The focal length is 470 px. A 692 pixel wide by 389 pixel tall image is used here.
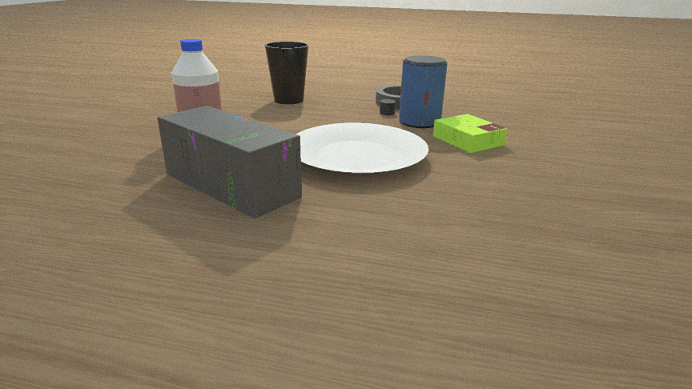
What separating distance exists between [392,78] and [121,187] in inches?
29.05

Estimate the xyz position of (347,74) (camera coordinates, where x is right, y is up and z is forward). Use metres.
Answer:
(0.003, 0.300, 1.175)

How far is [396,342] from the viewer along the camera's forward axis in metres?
0.35

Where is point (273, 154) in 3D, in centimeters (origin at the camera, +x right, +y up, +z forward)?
(-7.8, 4.3, 50.3)

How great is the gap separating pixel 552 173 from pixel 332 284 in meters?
0.39

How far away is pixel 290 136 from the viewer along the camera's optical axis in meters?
0.52

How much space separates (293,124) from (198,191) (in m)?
0.28

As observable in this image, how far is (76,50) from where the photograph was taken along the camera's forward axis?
1.42m

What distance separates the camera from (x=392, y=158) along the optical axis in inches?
26.14

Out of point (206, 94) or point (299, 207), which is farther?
point (206, 94)

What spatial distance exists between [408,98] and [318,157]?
0.22m

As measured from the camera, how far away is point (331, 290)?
0.40 meters

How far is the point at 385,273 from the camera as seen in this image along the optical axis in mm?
425

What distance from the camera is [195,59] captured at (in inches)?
26.83

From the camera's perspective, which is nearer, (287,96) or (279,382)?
(279,382)

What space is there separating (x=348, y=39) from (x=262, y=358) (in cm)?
153.9

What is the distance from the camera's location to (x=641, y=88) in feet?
3.58

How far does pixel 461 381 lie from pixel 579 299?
0.15 m

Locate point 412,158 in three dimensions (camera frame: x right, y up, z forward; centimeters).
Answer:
(9.1, 4.9, 63.7)

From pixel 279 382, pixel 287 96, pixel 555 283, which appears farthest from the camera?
pixel 287 96

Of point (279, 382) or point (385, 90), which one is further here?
point (385, 90)

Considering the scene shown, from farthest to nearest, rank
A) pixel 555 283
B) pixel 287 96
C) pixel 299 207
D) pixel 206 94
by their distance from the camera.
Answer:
1. pixel 287 96
2. pixel 206 94
3. pixel 299 207
4. pixel 555 283

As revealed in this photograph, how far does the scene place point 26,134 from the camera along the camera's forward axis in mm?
743
